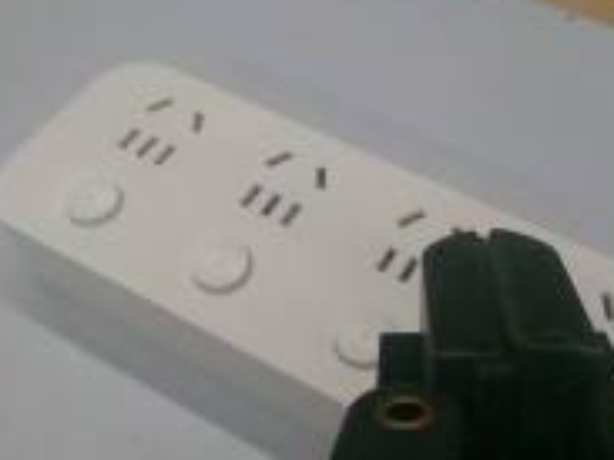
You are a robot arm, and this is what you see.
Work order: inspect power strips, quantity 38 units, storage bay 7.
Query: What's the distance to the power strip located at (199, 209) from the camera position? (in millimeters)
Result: Its depth is about 197 mm.
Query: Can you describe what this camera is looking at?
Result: A white power strip with rounded corners lies at an angle on a pale surface, with slotted outlets and round buttons along its top. A dark gripper part with a brass-coloured ring covers the lower right. The picture is a little blurry, and a small tan patch shows in the top right corner.
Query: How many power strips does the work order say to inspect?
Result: 38 units
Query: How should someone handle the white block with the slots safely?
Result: Hold it by its outer casing with dry hands, and keep metal objects out of the slots.
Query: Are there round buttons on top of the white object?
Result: Yes, there are.
